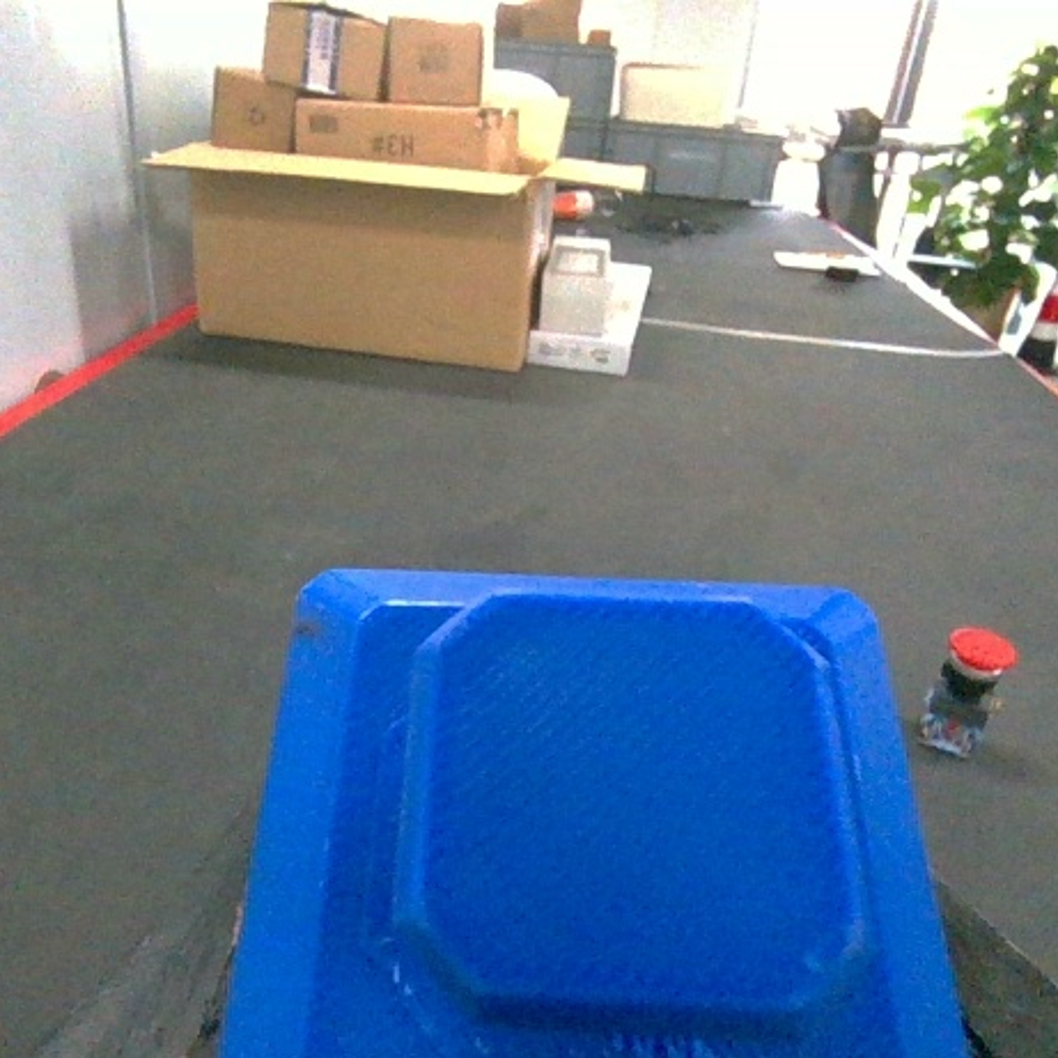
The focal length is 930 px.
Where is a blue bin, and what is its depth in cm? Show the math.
Pixel: (588, 850)
Opposite edges: (258, 836), (919, 836)
Apparent size = 919 − 258 = 661 px
Physical size ≈ 4.8 cm
Distance from the camera = focal length × physical size / apparent size = 930 × 4.8 / 661 = 6.8 cm
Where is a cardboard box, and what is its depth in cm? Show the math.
Pixel: (327, 51)
Opposite edges: (268, 40), (383, 59)
Apparent size = √((383 − 268)² + (59 − 40)²) = 117 px
Physical size ≈ 14.5 cm
Distance from the camera = focal length × physical size / apparent size = 930 × 14.5 / 117 = 115.3 cm
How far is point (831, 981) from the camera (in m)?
0.063
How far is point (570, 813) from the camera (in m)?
0.066
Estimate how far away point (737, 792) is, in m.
0.067
